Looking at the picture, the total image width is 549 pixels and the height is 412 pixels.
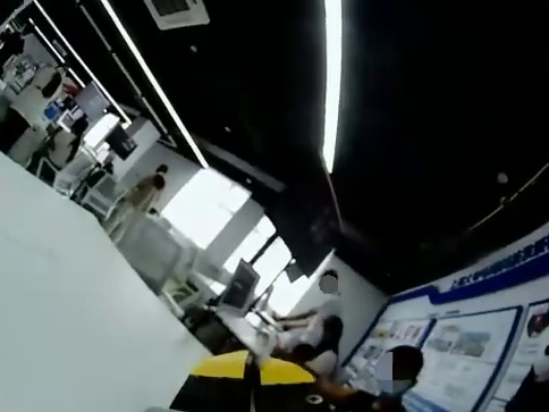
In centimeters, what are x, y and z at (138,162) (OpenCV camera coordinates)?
(-372.9, -133.4, 590.4)

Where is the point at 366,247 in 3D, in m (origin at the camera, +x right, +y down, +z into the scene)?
(1.588, 0.671, 3.852)

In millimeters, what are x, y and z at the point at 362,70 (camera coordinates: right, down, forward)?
(762, -1178, 1730)

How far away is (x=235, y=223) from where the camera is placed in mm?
5172

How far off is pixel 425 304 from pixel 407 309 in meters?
0.53

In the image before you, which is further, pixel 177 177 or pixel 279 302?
pixel 177 177

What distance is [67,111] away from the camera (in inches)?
82.16

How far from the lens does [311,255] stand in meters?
1.17

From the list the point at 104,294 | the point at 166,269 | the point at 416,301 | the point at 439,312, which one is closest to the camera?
the point at 104,294

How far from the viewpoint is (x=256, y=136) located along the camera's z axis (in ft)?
11.67

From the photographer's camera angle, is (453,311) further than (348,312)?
No

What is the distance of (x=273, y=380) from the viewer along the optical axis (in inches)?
2.80

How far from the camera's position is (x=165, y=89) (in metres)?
3.67

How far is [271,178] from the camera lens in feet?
14.37

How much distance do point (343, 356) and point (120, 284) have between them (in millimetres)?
4149

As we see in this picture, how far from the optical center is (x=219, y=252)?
485.1 centimetres

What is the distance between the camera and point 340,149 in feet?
8.97

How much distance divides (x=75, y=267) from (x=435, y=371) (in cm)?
235.1

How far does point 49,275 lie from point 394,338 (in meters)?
3.47

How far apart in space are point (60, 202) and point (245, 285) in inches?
36.69

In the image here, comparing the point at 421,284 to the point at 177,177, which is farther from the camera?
the point at 177,177

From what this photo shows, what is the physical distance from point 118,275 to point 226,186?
502.8cm

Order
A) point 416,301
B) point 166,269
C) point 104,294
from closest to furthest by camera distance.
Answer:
point 104,294 → point 166,269 → point 416,301
